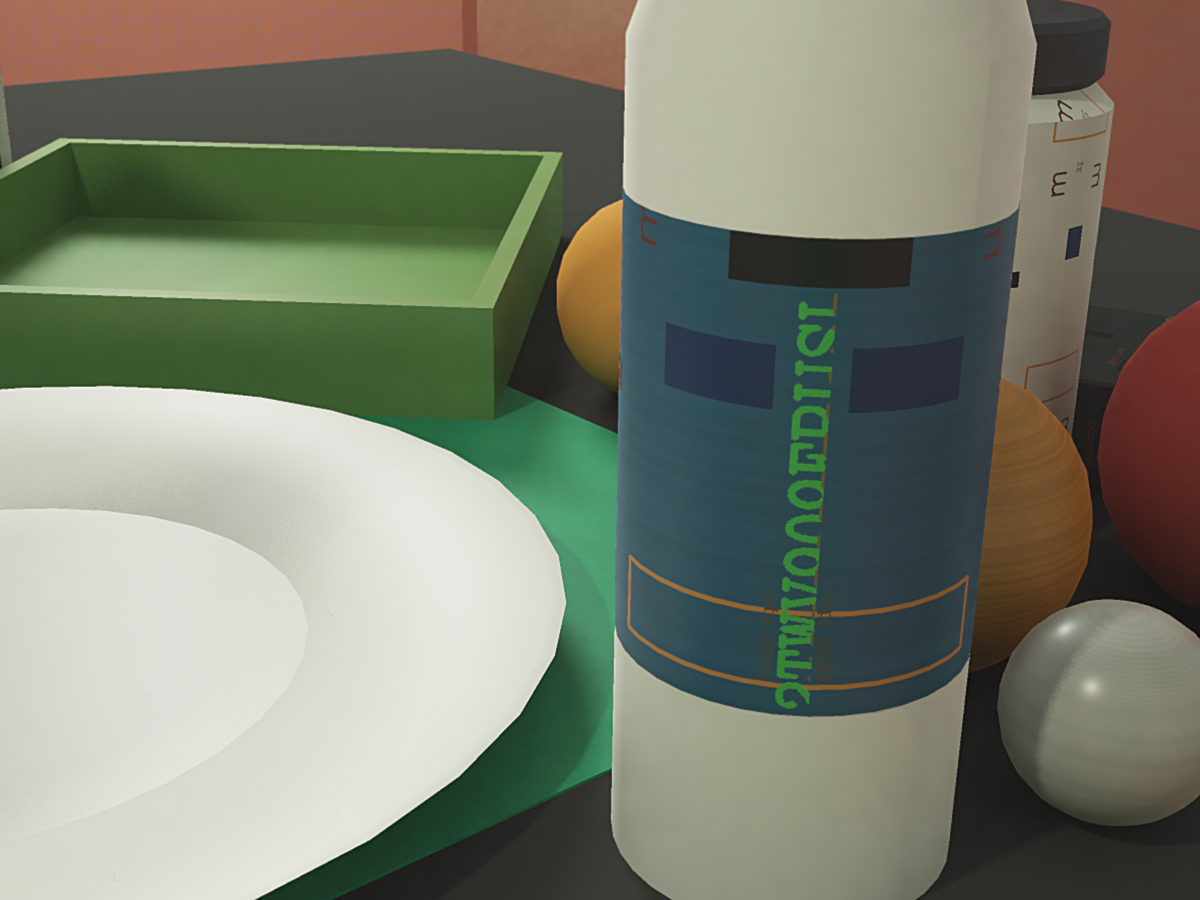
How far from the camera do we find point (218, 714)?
12.50 inches

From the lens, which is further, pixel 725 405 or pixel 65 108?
pixel 65 108

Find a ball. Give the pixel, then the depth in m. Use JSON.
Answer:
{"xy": [1106, 712], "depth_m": 0.275}

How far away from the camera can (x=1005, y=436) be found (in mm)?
315

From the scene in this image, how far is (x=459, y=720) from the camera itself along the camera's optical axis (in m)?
0.295

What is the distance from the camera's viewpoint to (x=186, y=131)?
88.1 centimetres

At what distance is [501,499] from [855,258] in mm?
174

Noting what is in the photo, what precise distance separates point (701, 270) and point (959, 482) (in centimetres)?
5.2

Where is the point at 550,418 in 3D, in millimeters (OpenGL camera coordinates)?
(-15, 9, -482)

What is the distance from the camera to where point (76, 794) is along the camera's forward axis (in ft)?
0.957

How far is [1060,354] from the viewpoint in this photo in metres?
0.377

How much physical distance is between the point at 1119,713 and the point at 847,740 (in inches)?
2.06

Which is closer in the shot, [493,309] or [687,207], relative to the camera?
[687,207]

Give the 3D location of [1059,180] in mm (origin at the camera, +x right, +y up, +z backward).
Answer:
(100, 59, -358)

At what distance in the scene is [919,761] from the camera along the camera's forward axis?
0.861 ft

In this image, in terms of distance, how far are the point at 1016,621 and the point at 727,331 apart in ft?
0.382

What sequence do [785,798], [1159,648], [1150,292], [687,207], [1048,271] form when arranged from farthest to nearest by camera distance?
1. [1150,292]
2. [1048,271]
3. [1159,648]
4. [785,798]
5. [687,207]

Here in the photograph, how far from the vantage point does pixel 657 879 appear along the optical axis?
275 millimetres
